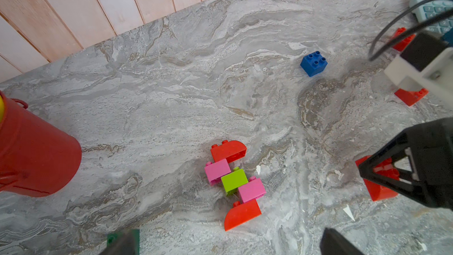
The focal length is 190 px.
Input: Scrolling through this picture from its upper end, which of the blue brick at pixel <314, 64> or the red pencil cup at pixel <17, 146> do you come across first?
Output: the blue brick
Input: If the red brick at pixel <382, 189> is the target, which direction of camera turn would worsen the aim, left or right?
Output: left
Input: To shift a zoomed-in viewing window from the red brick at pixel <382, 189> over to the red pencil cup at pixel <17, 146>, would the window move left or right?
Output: left
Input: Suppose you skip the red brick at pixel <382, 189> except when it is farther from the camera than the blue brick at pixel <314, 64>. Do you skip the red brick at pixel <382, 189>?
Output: yes
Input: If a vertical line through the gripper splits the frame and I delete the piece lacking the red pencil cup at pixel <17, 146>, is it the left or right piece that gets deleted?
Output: right
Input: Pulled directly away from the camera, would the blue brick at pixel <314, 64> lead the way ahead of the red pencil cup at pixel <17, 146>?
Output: yes
